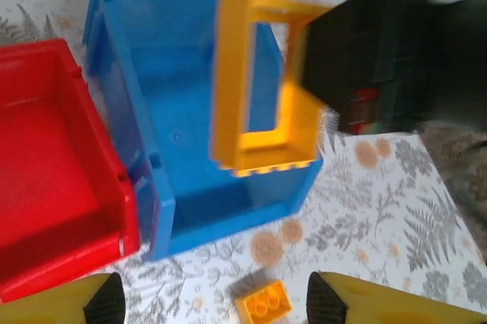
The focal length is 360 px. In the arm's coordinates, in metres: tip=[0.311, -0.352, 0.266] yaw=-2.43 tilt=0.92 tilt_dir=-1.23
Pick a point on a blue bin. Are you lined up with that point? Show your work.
Blue bin: at (178, 121)
Where the gripper would land if lowered vertically: (90, 299)
Error right in the picture ≈ 0.072 m
Error up in the picture ≈ 0.180 m
Picture right, in the arm's axes = (cos(yaw), sin(yaw)) = (cos(-2.43), sin(-2.43)) = (-0.757, -0.653)
Picture up, in the arm's axes = (-sin(yaw), cos(yaw)) = (0.653, -0.757)
Move = error right × picture right + error up × picture up = 0.072 × (-0.757, -0.653) + 0.180 × (0.653, -0.757) = (0.063, -0.183) m
New position = tip + move = (0.311, -0.352) + (0.063, -0.183) = (0.374, -0.535) m
Distance to move = √(0.063² + (-0.183)²) = 0.194 m
Lined up (within 0.02 m)? 0.194 ≥ 0.02, so no
